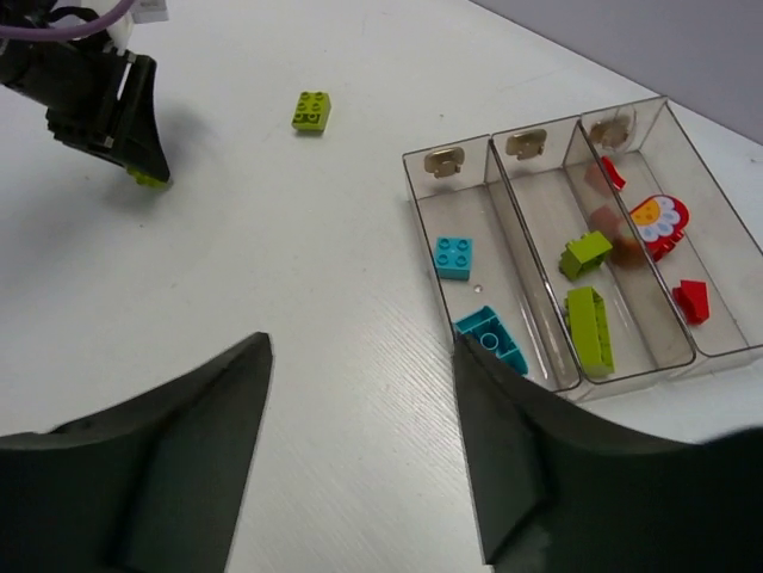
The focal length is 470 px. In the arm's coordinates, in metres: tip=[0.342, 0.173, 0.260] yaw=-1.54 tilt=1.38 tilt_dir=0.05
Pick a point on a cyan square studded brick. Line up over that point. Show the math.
Cyan square studded brick: pixel (454, 250)
Going straight down, the gripper lands at: (405, 462)
Error right in the picture ≈ 0.048 m
Error up in the picture ≈ 0.174 m
Picture right, in the arm's axes = (cos(yaw), sin(yaw)) = (cos(-1.54), sin(-1.54)) = (0.031, -1.000)
Picture up, in the arm's axes = (-sin(yaw), cos(yaw)) = (1.000, 0.031)
Move = error right · picture right + error up · picture up = 0.048 · (0.031, -1.000) + 0.174 · (1.000, 0.031) = (0.175, -0.043) m
Goal = tip + move = (0.342, 0.173) + (0.175, -0.043) = (0.517, 0.130) m
Distance to move = √(0.175² + (-0.043)²) = 0.180 m
Already lined up (within 0.02 m)? 0.180 ≥ 0.02, so no
